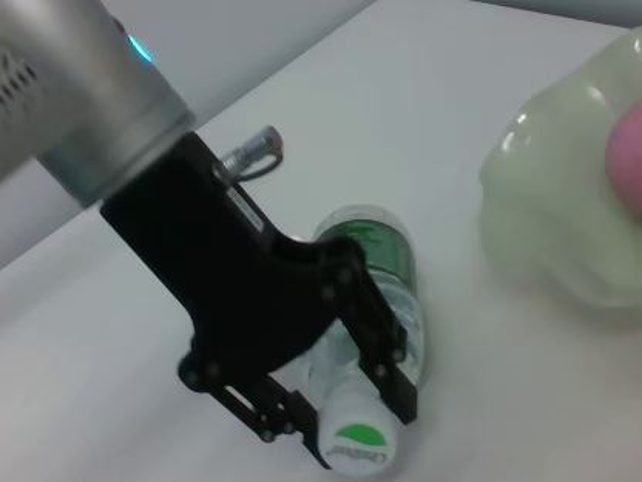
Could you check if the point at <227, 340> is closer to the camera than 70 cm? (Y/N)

Y

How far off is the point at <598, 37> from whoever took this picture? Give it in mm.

Looks like 642 mm.

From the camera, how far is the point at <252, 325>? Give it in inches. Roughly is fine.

It's roughly 14 in from the lens.

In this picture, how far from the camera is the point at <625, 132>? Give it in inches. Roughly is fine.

It's about 18 in away.

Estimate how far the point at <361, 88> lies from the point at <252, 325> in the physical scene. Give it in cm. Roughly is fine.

43 cm

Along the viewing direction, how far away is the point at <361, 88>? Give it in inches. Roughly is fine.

The point at <361, 88> sits about 30 in away.

